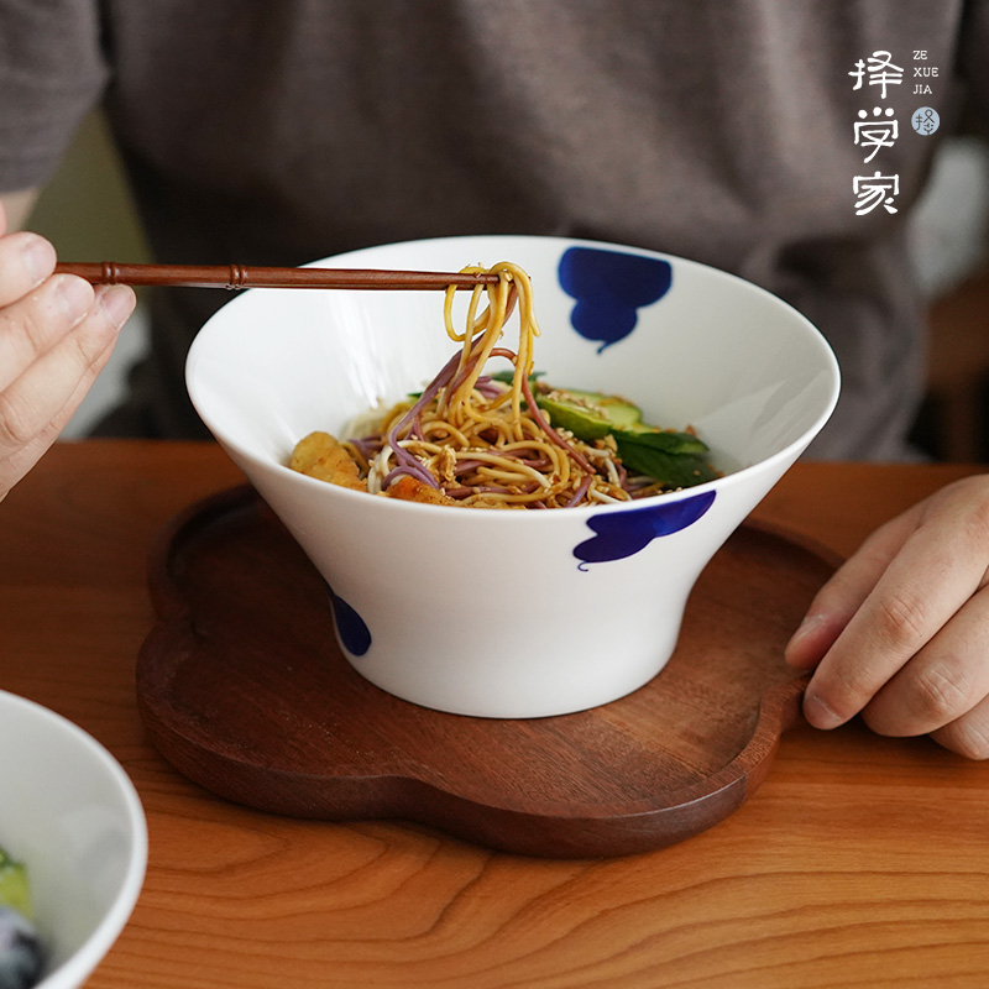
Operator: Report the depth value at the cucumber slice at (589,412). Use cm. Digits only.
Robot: 60.0
